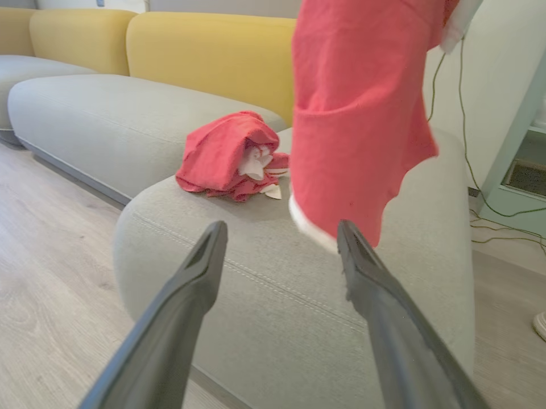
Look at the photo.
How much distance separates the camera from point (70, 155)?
That's 1.050 m.
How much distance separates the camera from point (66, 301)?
That's 0.691 m.
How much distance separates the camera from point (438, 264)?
That's 0.358 m.
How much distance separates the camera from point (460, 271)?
That's 0.361 m.
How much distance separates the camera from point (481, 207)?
That's 1.153 m.
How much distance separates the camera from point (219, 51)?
That's 1.219 m.
